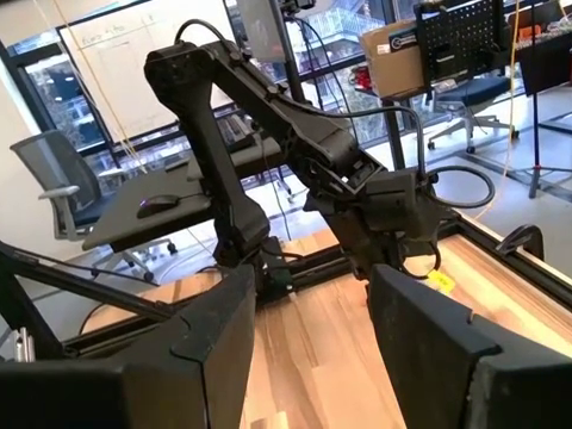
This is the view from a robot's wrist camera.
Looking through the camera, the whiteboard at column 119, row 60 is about 9 feet away.
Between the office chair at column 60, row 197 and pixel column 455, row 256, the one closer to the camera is pixel column 455, row 256.
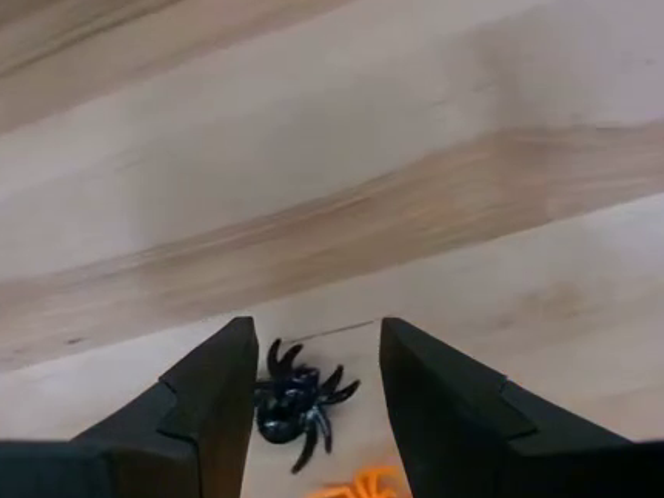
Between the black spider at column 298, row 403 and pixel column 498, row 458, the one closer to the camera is pixel column 498, row 458.
